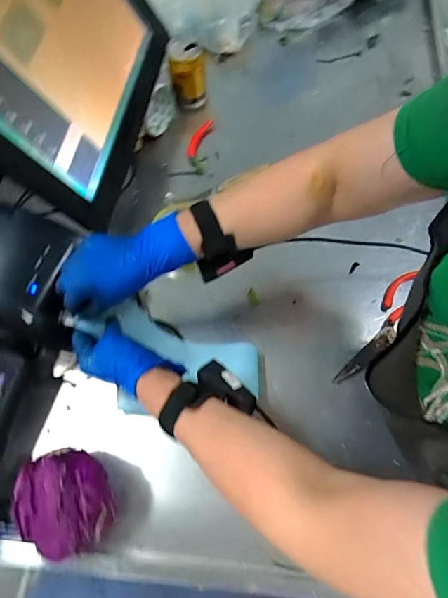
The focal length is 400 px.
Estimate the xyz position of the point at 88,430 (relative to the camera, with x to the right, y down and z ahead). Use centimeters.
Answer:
(-18.8, 18.3, 56.3)

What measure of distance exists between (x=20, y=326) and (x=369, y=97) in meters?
0.752

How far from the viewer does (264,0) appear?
2.498ft

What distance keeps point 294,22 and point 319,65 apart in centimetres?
12.4

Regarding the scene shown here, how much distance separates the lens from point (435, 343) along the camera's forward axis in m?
0.304

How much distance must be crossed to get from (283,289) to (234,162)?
11.01 inches

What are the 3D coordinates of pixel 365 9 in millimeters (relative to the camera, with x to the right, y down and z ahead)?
(304, -622, 858)

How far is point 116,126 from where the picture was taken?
23.41 inches

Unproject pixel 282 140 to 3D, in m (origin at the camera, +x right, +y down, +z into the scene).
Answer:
(0.110, -0.297, 0.750)

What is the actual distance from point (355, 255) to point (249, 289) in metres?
0.175

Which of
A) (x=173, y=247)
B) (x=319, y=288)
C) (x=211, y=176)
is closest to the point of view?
(x=173, y=247)

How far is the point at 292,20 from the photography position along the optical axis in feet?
2.717

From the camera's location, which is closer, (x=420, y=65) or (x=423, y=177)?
(x=423, y=177)

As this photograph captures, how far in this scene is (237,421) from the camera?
35.9 centimetres

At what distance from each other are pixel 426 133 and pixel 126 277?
30.9 cm

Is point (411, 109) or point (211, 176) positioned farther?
point (211, 176)

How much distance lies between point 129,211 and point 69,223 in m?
0.133

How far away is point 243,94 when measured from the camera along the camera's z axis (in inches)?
32.35

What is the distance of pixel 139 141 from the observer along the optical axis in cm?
69.1

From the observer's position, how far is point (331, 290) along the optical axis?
0.613 metres

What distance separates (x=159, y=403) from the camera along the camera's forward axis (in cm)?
39.4

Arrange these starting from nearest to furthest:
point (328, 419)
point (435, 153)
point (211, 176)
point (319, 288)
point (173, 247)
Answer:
1. point (435, 153)
2. point (173, 247)
3. point (328, 419)
4. point (319, 288)
5. point (211, 176)

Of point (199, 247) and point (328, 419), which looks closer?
point (199, 247)
